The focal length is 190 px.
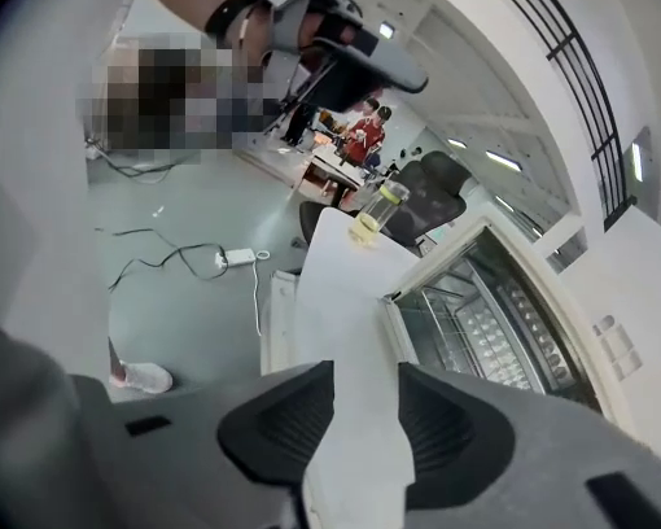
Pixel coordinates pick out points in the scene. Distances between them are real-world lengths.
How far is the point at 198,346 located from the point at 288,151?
3.608 meters

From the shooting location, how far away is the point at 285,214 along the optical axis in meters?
1.757

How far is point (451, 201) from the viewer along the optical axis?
921 mm

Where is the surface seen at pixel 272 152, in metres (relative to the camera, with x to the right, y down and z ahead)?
(-0.938, -1.732, 2.819)

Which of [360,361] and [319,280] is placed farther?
[319,280]

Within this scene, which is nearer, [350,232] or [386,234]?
[350,232]

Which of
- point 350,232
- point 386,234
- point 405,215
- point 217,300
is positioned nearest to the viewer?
point 350,232

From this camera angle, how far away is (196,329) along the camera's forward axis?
31.87 inches

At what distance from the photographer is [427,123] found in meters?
4.510

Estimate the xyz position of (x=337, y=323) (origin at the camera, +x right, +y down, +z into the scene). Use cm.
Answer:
(1.0, 9.5, 30.7)

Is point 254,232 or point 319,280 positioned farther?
point 254,232

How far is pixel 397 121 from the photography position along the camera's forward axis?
4.724 meters

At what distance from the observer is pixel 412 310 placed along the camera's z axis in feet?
1.187

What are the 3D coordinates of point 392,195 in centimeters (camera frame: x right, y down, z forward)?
(13.3, -15.5, 40.4)

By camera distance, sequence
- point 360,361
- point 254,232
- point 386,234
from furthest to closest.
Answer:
point 254,232 > point 386,234 > point 360,361

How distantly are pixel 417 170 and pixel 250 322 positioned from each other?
4.275 ft

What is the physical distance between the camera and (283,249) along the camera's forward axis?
4.732 feet

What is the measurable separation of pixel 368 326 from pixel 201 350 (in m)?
0.821

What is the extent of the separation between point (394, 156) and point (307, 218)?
5463 millimetres

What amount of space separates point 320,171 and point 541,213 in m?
5.329

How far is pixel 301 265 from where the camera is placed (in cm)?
143.6

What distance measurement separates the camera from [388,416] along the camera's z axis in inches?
9.05

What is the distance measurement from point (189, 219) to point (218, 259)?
38.5 centimetres
